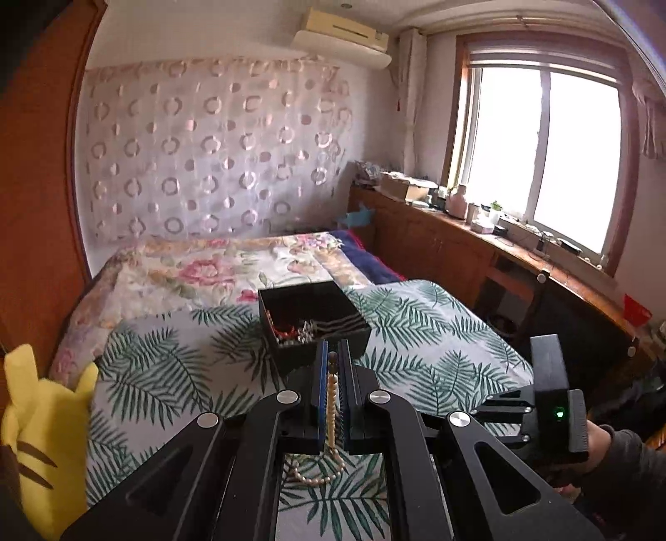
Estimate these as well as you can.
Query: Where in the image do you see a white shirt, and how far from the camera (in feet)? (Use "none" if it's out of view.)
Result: none
